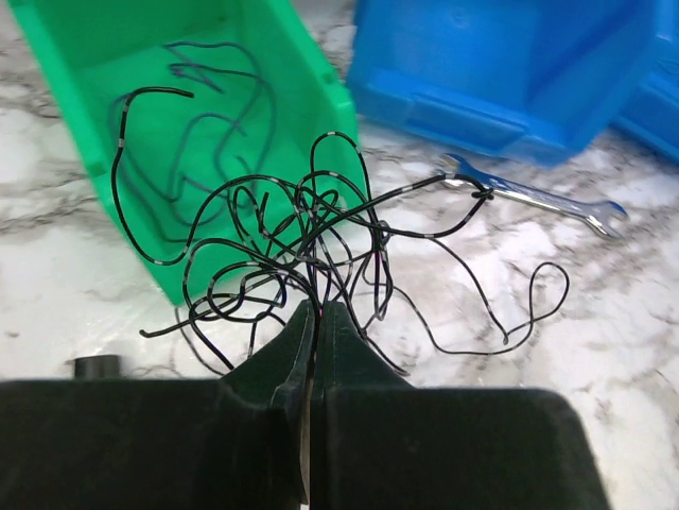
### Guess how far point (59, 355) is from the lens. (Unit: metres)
Roughly 0.221 m.

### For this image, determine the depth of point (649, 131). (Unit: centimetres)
Roughly 29.9 cm.

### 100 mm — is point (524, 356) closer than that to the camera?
No.

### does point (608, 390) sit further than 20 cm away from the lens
Yes.

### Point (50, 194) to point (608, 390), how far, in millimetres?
Roughly 371 mm.

